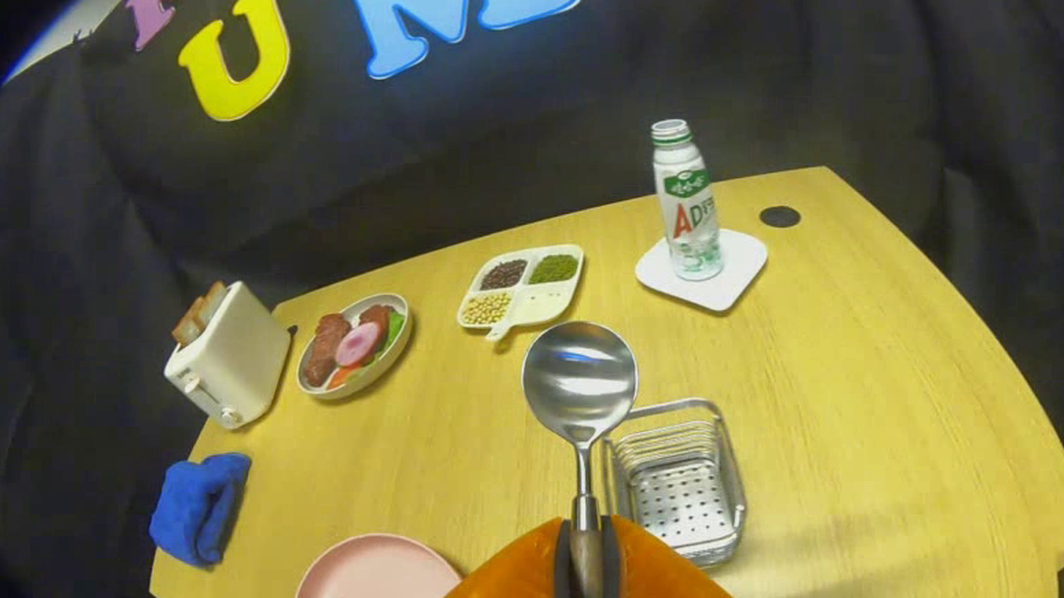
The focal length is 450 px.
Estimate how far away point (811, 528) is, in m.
0.262
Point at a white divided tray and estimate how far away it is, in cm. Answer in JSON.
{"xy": [520, 291], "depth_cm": 57.3}
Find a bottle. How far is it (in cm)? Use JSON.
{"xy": [686, 202], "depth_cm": 42.4}
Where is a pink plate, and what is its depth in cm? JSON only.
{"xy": [366, 589], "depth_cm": 30.2}
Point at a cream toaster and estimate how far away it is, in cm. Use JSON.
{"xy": [226, 357], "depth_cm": 49.5}
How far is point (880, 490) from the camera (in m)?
0.262
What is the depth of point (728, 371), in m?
0.393
